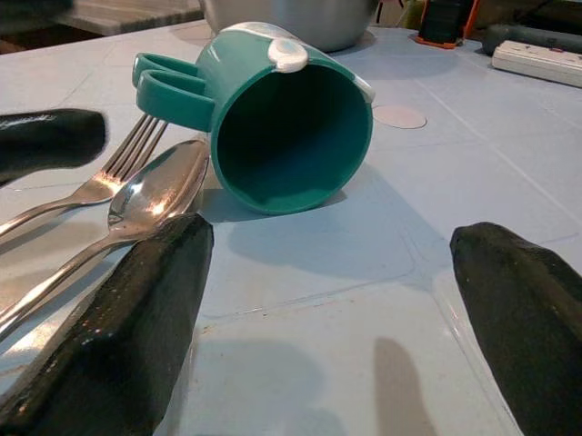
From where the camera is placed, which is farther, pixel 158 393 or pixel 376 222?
pixel 376 222

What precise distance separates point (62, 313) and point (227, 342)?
0.215 ft

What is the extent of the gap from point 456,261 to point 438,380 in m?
0.056

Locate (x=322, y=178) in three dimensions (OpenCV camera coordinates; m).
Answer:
(0.019, -0.020, 0.212)

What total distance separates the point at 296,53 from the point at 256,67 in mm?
18

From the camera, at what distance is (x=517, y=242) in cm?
8.1

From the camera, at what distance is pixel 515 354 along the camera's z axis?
0.240 feet

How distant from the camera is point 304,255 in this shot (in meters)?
0.177

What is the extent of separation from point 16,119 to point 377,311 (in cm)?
14.0

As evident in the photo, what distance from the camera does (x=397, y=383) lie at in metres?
0.130

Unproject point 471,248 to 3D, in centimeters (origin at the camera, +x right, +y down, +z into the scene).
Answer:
(4.6, 0.9, 9.2)

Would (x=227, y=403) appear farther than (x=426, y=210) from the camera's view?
No

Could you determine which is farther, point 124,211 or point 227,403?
point 124,211

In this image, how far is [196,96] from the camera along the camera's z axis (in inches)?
6.35

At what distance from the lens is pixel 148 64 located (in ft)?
0.570

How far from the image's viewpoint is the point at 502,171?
254 millimetres

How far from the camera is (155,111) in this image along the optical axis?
6.30 inches
